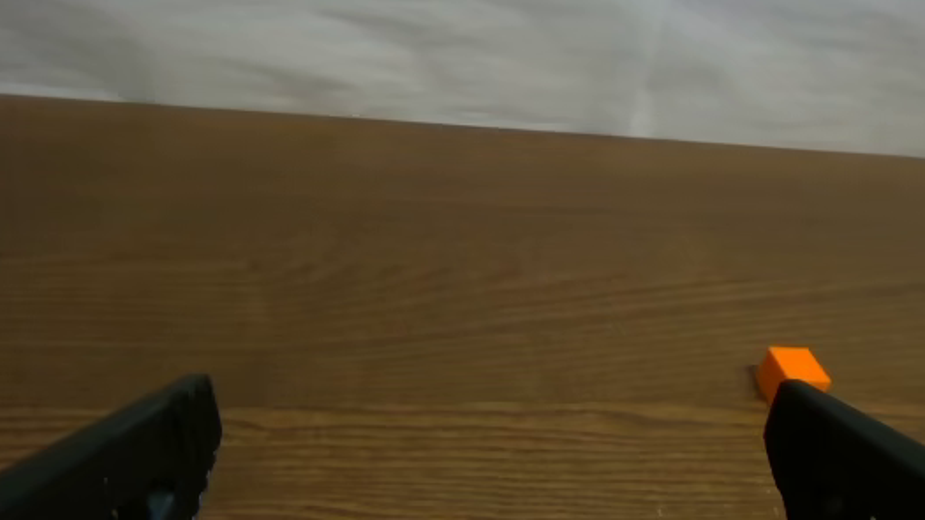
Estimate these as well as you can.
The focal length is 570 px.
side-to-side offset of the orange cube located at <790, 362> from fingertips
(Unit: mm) 165 millimetres right.
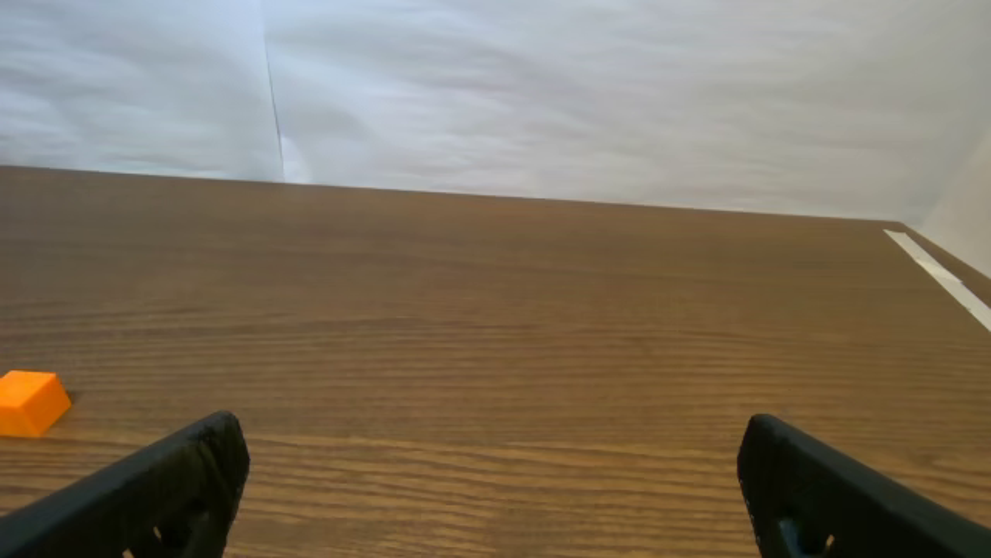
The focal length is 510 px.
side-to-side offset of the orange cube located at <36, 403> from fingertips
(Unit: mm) 265 millimetres left.
